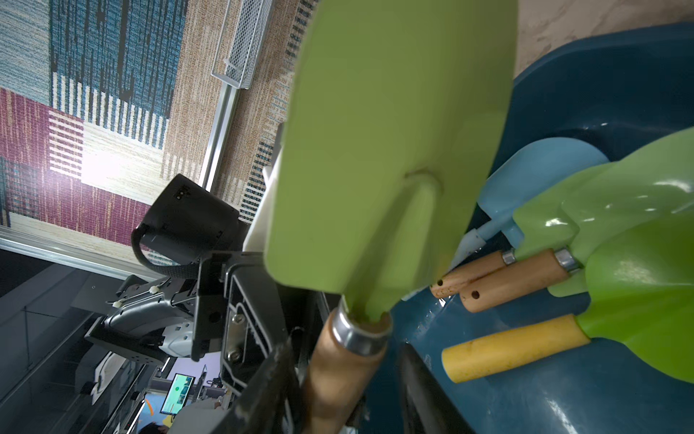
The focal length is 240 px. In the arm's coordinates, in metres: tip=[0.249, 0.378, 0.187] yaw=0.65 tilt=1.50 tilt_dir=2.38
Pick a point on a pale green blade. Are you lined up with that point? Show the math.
Pale green blade: at (391, 60)
Spot straight below the gripper: (623, 424)
Error right in the picture ≈ 0.087 m, ignoring height (the point only appears left of the landing spot because of the viewpoint)
Error up in the picture ≈ 0.010 m
Picture right, in the arm's axes = (cos(yaw), sin(yaw)) = (cos(0.65), sin(0.65)) = (0.796, 0.605)
Picture up, in the arm's axes = (-sin(yaw), cos(yaw)) = (-0.605, 0.796)
Move = error right · picture right + error up · picture up = 0.087 · (0.796, 0.605) + 0.010 · (-0.605, 0.796) = (0.063, 0.061) m
New position = tip + move = (0.249, 0.378) + (0.063, 0.061) = (0.312, 0.439) m
Length of the move = √(0.063² + 0.061²) = 0.088 m
Lined up (within 0.02 m)? 0.088 ≥ 0.02, so no
